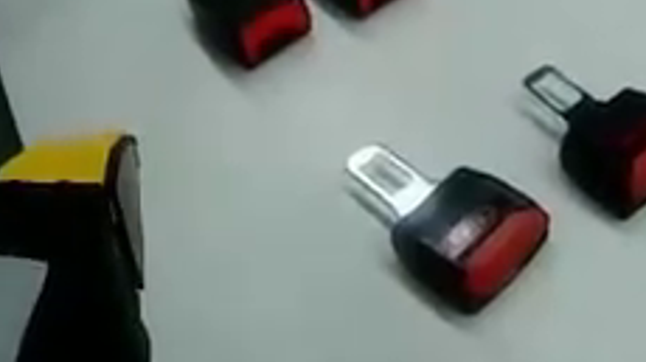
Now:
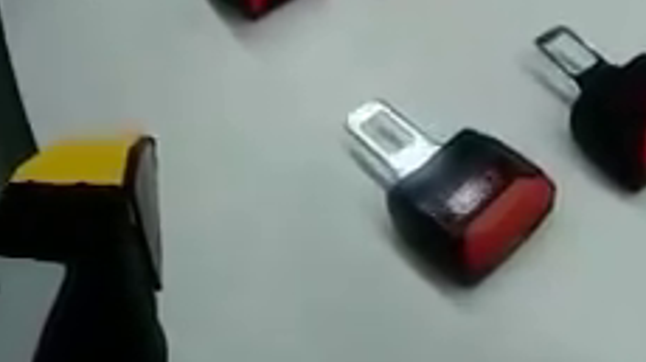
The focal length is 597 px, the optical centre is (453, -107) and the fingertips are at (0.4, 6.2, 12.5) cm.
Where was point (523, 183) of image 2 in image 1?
[519, 216]
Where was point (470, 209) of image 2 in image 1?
[469, 241]
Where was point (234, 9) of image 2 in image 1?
[230, 59]
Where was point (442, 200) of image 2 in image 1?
[442, 235]
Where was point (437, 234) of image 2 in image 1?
[440, 266]
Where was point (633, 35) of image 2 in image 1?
[617, 69]
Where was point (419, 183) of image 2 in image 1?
[420, 220]
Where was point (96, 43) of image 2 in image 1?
[95, 90]
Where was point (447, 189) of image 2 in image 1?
[447, 224]
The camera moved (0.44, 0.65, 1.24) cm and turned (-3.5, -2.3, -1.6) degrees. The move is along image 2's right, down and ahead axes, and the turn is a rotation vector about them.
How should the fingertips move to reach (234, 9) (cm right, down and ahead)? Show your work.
Match in image 1: (230, 59)
Lens distortion: too large to triangulate
Depth: about 30.9 cm
Right of the camera: about -12.1 cm
Down from the camera: about 6.5 cm
Offset = (right, down, depth) - fingertips = (-12.1, 6.5, 30.9) - (0.4, 6.2, 12.5) = (-12.5, 0.3, 18.4) cm
Between the fingers? no
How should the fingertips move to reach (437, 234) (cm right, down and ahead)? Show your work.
Match in image 1: (440, 266)
Lens distortion: too large to triangulate
Depth: about 17.9 cm
Right of the camera: about -0.6 cm
Down from the camera: about 11.6 cm
Offset = (right, down, depth) - fingertips = (-0.6, 11.6, 17.9) - (0.4, 6.2, 12.5) = (-1.0, 5.4, 5.4) cm
Between the fingers? no
